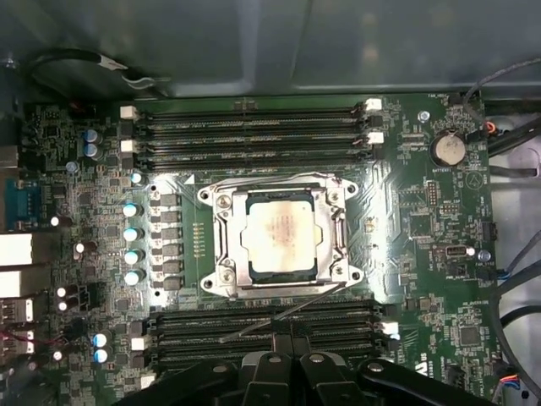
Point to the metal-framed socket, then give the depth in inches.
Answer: (221, 204), 8 inches
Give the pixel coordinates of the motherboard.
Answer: (406, 212)
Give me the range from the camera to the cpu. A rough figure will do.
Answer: 8 inches.
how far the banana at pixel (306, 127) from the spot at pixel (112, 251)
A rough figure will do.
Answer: I can't tell, because I don't see any banana.
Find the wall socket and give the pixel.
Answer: No wall socket in view, so I can't say.
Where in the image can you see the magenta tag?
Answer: This image doesn't seem to have a magenta tag in it.
